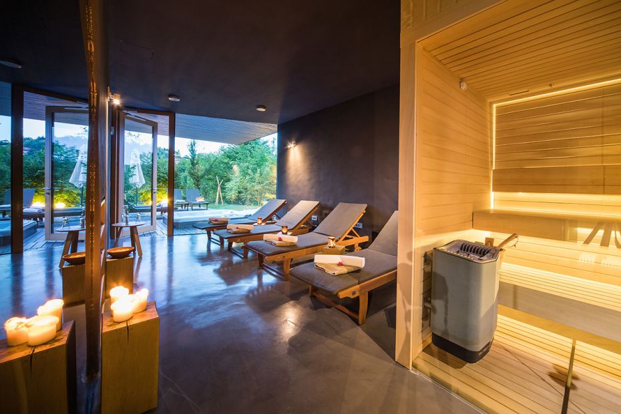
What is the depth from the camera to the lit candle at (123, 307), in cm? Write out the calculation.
Opposite edges: (122, 297), (122, 322)
Actual span across the view ≈ 13.7 cm
Span in the image = 322 − 297 = 25 px
Focal length ≈ 250 px
Depth = focal length × actual span / span in the image = 250 × 13.7 / 25 = 137.0 cm
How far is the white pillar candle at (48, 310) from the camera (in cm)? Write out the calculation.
Opposite edges: (57, 298), (57, 330)
Actual span across the view ≈ 17.8 cm
Span in the image = 330 − 298 = 32 px
Depth = focal length × actual span / span in the image = 250 × 17.8 / 32 = 139.1 cm
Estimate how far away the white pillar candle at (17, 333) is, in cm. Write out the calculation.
Opposite edges: (15, 316), (15, 345)
Actual span across the view ≈ 13.5 cm
Span in the image = 345 − 316 = 29 px
Depth = focal length × actual span / span in the image = 250 × 13.5 / 29 = 116.4 cm
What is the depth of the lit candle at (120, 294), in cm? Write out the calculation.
Opposite edges: (110, 299), (129, 289)
Actual span across the view ≈ 12.8 cm
Span in the image = √((129 − 110)² + (299 − 289)²) = 21 px
Depth = focal length × actual span / span in the image = 250 × 12.8 / 21 = 152.4 cm
